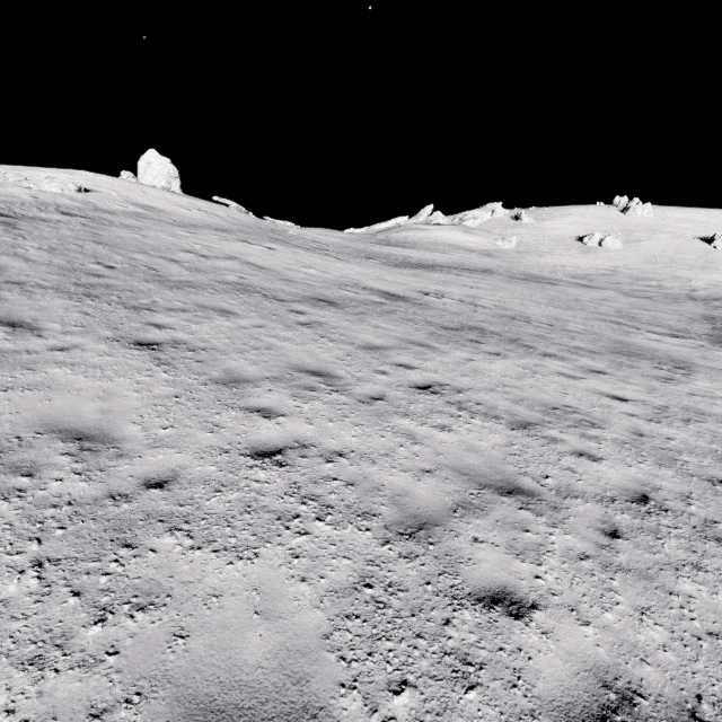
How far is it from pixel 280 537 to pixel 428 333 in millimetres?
9018

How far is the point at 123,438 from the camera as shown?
4.77 meters

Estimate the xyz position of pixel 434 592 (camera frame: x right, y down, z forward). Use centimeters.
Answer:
(74, 232, 361)

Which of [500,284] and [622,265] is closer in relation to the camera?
[500,284]

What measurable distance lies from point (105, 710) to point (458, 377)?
8.02 meters

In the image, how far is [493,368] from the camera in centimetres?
1004

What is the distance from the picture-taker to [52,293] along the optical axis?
28.6 feet

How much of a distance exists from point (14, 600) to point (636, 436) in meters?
10.0

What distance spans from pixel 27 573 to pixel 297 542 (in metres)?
2.28

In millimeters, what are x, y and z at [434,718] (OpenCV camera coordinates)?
(546, 2639, 2668)

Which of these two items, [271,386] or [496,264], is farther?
[496,264]

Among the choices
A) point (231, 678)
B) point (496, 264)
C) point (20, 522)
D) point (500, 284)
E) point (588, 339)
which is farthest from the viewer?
point (496, 264)

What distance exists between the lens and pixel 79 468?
4160 millimetres

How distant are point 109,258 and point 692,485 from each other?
16.7 meters

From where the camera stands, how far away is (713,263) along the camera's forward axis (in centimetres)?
6662

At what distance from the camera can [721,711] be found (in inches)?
121

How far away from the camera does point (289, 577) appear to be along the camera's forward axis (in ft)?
11.4

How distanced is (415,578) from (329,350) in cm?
602

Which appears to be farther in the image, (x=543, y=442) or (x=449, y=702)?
(x=543, y=442)

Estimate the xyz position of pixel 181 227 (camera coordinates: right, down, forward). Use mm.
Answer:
(-10958, -8141, 21984)

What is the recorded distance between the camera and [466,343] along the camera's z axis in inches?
458

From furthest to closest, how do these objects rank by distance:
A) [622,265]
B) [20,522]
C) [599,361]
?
[622,265], [599,361], [20,522]

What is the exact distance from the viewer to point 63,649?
8.63 feet
